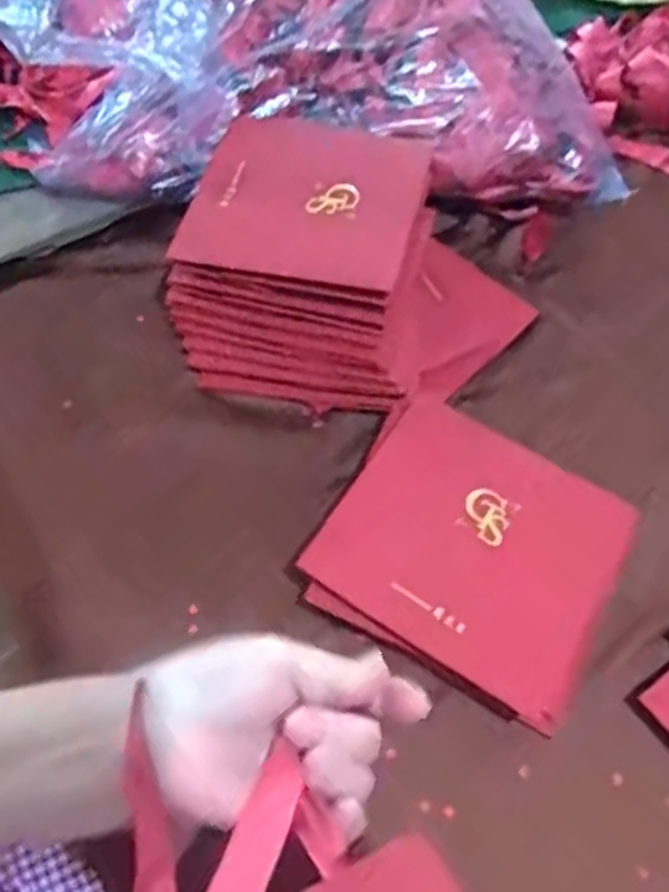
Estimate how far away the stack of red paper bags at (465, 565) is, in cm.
47.1
